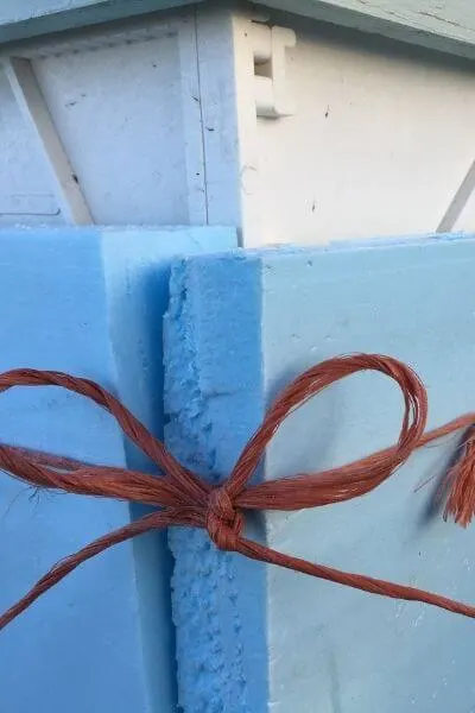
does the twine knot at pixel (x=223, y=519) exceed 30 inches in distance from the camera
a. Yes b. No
b.
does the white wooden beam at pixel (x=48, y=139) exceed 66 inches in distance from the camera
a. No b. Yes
a.
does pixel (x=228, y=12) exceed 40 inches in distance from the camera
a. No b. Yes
a.
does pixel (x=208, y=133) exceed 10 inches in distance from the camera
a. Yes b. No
a.
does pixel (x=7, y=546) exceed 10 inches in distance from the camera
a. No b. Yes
b.
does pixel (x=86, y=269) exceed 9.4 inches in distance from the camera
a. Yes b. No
a.
